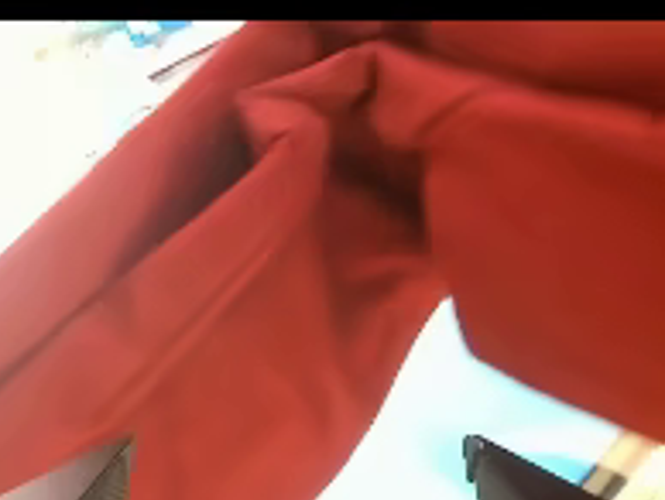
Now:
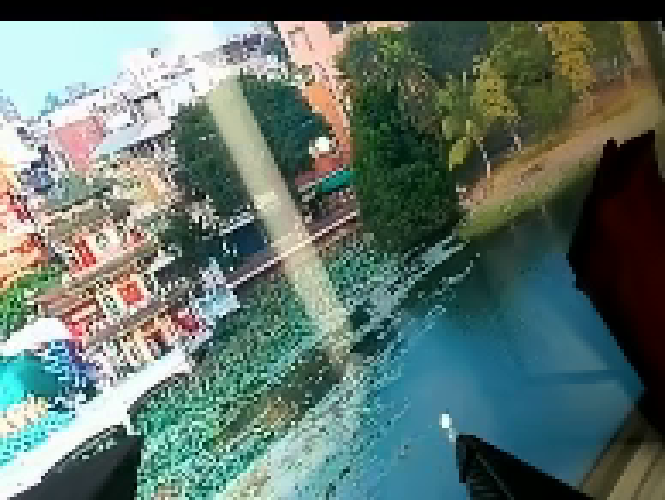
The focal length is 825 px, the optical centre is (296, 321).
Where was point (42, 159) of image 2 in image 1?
out of view
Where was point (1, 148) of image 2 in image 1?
out of view
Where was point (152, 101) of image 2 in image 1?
out of view
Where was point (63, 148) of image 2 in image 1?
out of view
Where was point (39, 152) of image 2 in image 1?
out of view
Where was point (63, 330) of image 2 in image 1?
out of view
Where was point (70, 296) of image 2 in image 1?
out of view
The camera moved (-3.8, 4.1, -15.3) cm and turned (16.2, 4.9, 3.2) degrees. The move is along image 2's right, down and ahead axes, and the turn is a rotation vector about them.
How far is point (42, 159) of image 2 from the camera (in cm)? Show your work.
Match in image 1: out of view, so can't triangulate
Depth by eye ≈ 39.5 cm
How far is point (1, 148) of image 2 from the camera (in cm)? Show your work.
Match in image 1: out of view, so can't triangulate
Depth by eye ≈ 38.3 cm
